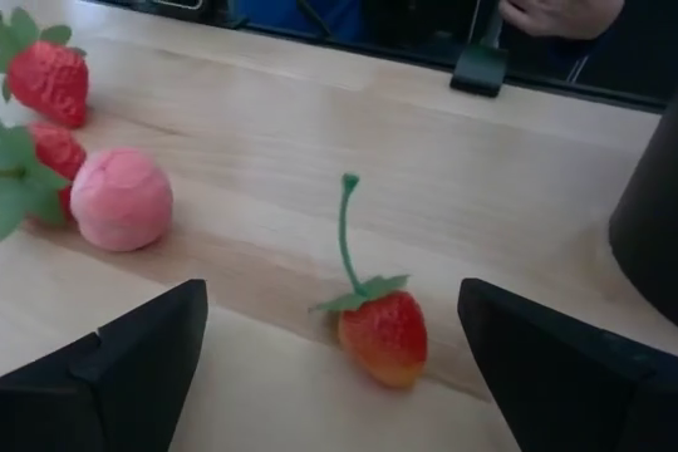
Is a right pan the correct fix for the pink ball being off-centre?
No

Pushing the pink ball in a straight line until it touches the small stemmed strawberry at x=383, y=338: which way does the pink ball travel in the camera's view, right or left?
Right

